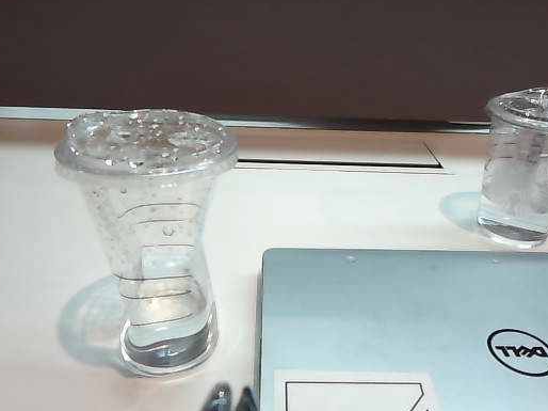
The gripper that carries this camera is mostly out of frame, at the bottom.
How far apart sideways are the gripper tips and the laptop at (x=509, y=331), and in what direction? Report lengths in inches. No need to be exact. Use signs: + is right. +6
By how much should the gripper move forward to bring its tips level with the cup at (x=146, y=168)? Report lengths in inches. No need to be exact. 6
How far in the gripper's pointing direction does the laptop at (x=509, y=331) lie beyond the fingertips? Report lengths in inches. No need to be exact. 7
Could you tell me how far to the left or right the cup at (x=146, y=168) is from the fingers? Report lengths in inches. No need to be exact. Count right as positive. -2
